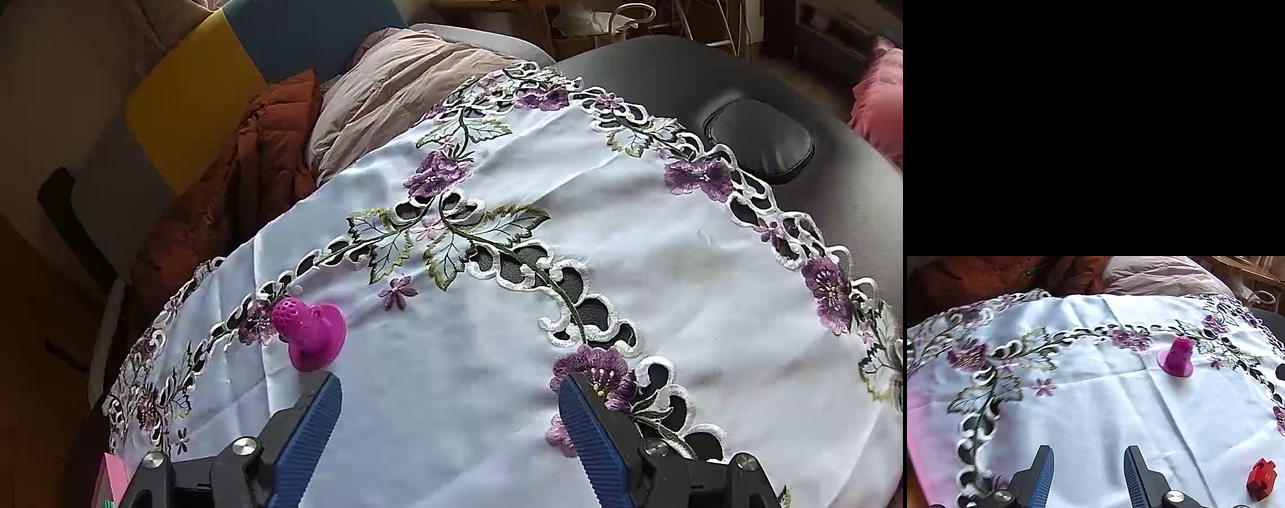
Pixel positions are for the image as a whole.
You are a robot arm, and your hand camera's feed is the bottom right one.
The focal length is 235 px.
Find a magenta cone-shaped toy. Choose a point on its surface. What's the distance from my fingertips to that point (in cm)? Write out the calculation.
Where the fingertips would meet: at (1087, 450), depth ≈ 13.1 cm
Magenta cone-shaped toy: at (1177, 361), depth ≈ 30.3 cm
Ahead = object depth − fingertip depth = 30.3 − 13.1 = 17.2 cm
Right of the fingertips ≈ 12.2 cm
Down from the fingertips ≈ -7.2 cm
Straight-line distance = √(ahead² + right² + down²) = √(17.2² + 12.2² + (-7.2)²) = 22.3 cm
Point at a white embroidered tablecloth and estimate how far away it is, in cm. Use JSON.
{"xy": [1093, 413], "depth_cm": 24.9}
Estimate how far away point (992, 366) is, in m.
0.285
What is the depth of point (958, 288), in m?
0.491
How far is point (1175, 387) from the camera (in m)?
0.290
